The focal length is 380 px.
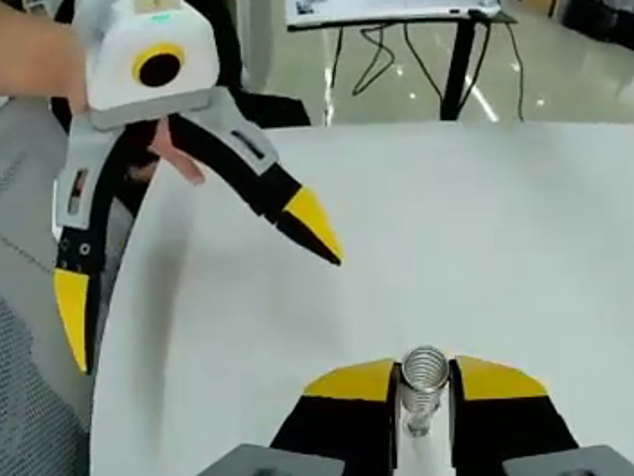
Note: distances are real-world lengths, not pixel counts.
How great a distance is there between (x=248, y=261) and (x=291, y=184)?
0.118 m

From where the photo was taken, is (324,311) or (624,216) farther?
(624,216)

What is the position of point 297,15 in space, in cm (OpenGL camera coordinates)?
(-3.3, 24.1, -37.0)

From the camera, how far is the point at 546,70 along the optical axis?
2.610 meters

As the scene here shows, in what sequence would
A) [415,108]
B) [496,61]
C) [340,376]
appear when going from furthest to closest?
[496,61] > [415,108] > [340,376]

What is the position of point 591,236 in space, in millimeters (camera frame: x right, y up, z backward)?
(268, -4, -306)

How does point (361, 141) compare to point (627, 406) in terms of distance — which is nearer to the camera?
point (627, 406)

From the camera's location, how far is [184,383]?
0.818ft

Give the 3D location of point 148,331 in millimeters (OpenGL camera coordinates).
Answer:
(-138, -75, -279)

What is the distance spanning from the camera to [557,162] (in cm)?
39.0

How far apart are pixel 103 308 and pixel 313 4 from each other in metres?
0.392

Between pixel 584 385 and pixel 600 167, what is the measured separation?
31.1cm

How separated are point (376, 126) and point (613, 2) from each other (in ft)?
16.945

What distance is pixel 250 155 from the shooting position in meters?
0.221

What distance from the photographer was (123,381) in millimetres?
249

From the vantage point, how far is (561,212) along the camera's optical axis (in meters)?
0.332

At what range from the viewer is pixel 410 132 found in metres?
0.443

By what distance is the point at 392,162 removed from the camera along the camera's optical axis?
40.3 cm

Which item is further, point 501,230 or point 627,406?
point 501,230

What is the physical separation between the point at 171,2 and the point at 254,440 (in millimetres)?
251

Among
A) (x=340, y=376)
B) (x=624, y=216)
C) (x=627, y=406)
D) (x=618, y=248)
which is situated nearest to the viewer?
(x=340, y=376)

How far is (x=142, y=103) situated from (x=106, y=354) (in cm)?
19.8

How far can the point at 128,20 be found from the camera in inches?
5.62
